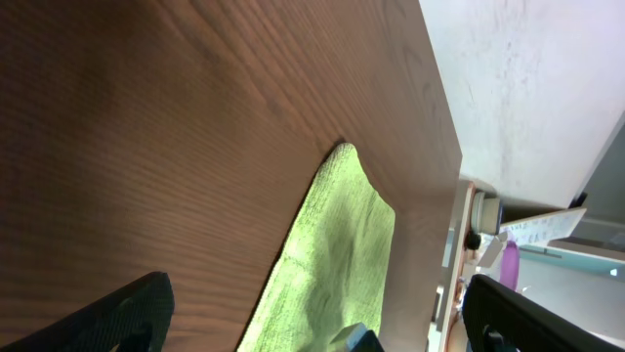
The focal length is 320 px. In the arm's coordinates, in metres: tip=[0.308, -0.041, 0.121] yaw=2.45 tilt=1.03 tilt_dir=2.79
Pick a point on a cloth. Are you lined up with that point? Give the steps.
Cloth: at (324, 289)
Going straight down, the gripper lands at: (100, 216)
Gap right in the image ≈ 0.231 m
Gap up in the image ≈ -0.146 m
Image right, in the arm's axes = (cos(yaw), sin(yaw)) = (cos(2.45), sin(2.45)) = (-0.770, 0.638)
Image up, in the arm's axes = (-sin(yaw), cos(yaw)) = (-0.638, -0.770)
Move = gap right × image right + gap up × image up = 0.231 × (-0.770, 0.638) + (-0.146) × (-0.638, -0.770) = (-0.085, 0.260) m
New position = tip + move = (0.308, -0.041) + (-0.085, 0.260) = (0.223, 0.219) m
Distance to move = √((-0.085)² + 0.260²) = 0.274 m
Lined up (within 0.02 m)? 0.274 ≥ 0.02, so no
